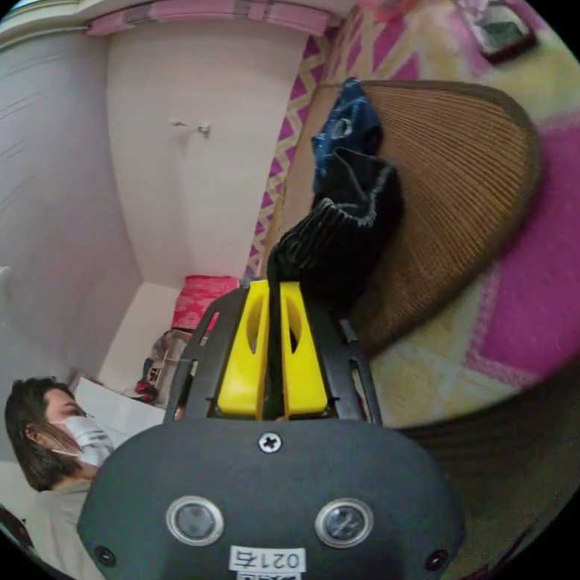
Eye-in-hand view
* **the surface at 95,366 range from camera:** 2.30 m
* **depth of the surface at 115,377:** 2.43 m
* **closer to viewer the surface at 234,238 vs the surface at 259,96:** the surface at 259,96
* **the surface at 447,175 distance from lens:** 0.16 m
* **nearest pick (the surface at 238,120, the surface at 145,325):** the surface at 238,120
